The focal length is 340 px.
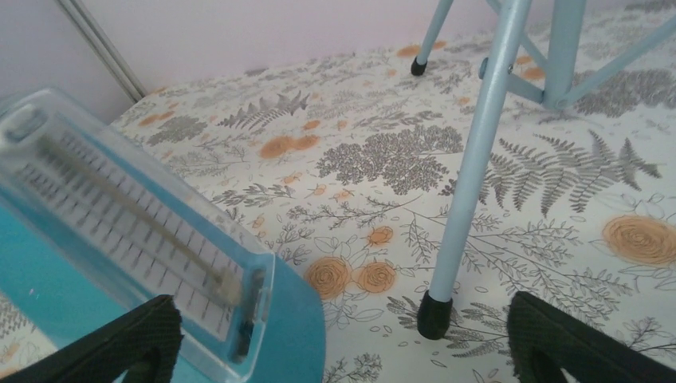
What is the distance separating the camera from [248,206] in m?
0.365

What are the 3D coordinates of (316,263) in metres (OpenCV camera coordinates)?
(-0.019, 0.057, 0.282)

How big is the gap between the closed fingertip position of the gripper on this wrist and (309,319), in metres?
0.139

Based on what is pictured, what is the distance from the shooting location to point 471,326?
211 millimetres

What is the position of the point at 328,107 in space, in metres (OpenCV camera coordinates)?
(-0.015, -0.121, 0.474)

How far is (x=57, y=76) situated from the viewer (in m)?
0.665

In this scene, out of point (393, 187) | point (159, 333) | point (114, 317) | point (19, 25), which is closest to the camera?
point (159, 333)

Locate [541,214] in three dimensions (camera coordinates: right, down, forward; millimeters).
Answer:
(151, 15, 253)

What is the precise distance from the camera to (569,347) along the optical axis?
7.0 cm

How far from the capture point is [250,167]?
0.419 metres

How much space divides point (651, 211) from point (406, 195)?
171 mm

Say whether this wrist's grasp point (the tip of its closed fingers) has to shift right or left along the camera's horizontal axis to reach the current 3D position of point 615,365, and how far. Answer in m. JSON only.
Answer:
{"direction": "right", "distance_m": 0.046}

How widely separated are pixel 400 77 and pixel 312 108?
0.129 meters

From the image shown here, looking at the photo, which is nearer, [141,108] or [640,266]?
[640,266]

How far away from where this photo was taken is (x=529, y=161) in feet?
0.967

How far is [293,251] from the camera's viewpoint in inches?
11.79

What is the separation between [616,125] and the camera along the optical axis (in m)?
0.294

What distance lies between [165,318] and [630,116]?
14.96 inches

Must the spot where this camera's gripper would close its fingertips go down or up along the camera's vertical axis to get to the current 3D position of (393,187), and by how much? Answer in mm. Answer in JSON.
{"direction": "up", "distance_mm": 40}

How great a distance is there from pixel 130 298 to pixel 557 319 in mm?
143

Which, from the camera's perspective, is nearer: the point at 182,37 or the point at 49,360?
the point at 49,360

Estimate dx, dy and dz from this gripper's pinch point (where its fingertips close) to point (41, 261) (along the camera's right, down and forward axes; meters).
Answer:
(-0.109, -0.010, 0.027)

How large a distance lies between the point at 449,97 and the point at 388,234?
21.1 centimetres

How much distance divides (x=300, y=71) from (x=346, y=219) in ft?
1.263

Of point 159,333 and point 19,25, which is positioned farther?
point 19,25

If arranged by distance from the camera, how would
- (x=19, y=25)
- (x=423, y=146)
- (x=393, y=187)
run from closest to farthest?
1. (x=393, y=187)
2. (x=423, y=146)
3. (x=19, y=25)

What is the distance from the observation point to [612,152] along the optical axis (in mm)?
276
